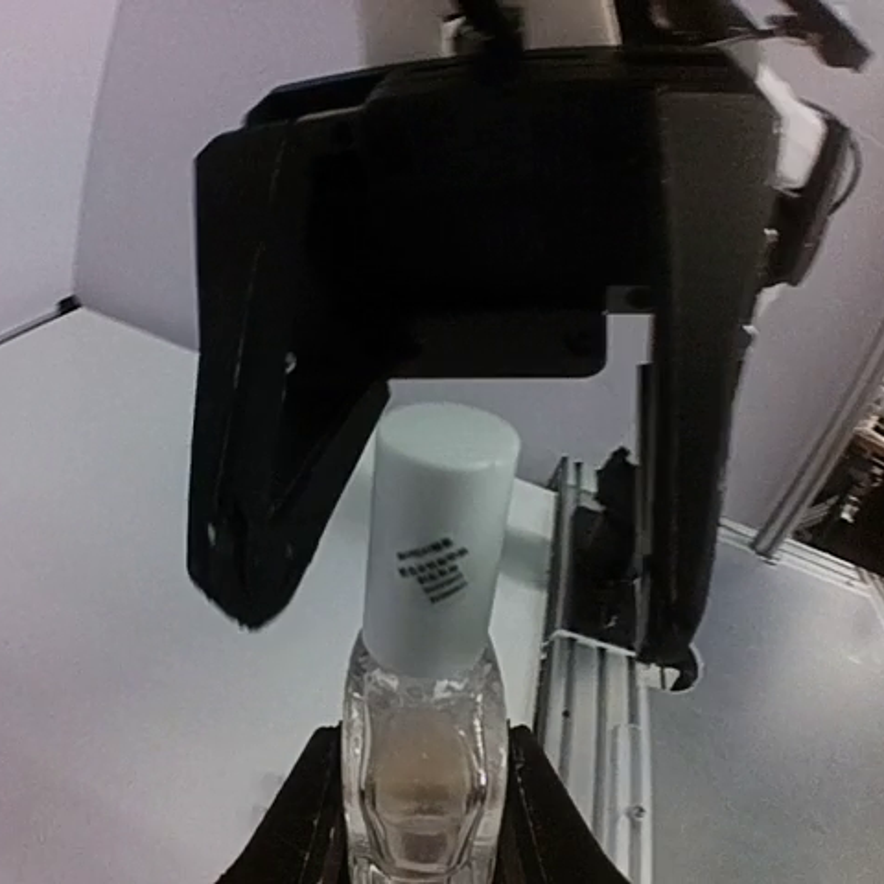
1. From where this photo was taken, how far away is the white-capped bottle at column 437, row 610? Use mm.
69 millimeters
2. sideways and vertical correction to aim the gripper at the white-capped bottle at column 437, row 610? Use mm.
Right 1 millimeter; up 39 millimeters
